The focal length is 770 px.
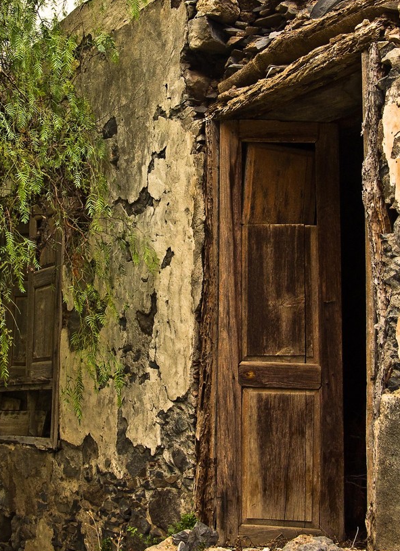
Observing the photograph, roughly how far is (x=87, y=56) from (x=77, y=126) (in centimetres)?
91

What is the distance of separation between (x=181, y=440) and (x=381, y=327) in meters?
1.38

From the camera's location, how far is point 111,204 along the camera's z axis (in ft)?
15.3

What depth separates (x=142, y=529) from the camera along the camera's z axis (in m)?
4.13

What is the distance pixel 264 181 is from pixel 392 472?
1713 mm

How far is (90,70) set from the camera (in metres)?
5.05

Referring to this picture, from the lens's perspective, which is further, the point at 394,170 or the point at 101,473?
the point at 101,473

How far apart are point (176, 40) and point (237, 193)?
966 millimetres

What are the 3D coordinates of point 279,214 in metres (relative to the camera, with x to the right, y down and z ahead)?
(0.42, -0.32, 4.09)

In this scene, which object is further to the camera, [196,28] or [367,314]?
[196,28]

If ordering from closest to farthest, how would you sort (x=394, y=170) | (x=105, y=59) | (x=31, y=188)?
(x=394, y=170) < (x=31, y=188) < (x=105, y=59)

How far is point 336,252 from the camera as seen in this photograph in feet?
13.2

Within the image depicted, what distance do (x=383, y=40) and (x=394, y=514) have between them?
193cm

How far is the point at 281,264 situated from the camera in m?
4.03

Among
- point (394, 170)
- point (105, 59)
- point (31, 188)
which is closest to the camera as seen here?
point (394, 170)

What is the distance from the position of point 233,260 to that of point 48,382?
191 cm

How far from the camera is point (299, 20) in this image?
3.72m

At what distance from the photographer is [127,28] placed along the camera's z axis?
15.5ft

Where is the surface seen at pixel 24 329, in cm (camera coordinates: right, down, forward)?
(-129, 40, 566)

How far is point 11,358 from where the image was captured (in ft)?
18.7

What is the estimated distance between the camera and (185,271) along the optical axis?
4.12m

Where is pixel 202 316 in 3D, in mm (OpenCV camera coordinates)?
(11, 214, 4031)

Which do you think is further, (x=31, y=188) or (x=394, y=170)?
(x=31, y=188)
